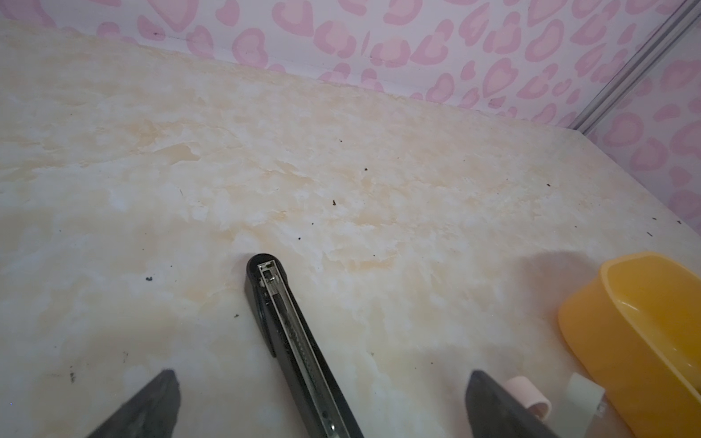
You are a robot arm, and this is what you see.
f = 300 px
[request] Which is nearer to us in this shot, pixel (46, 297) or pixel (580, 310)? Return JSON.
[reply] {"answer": "pixel (46, 297)"}
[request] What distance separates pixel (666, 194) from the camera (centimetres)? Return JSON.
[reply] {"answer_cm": 67.7}
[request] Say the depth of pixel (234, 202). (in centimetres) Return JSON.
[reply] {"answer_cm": 28.0}
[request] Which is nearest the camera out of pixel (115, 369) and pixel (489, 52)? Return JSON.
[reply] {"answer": "pixel (115, 369)"}
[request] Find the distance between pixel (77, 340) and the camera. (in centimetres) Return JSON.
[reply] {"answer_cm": 16.9}
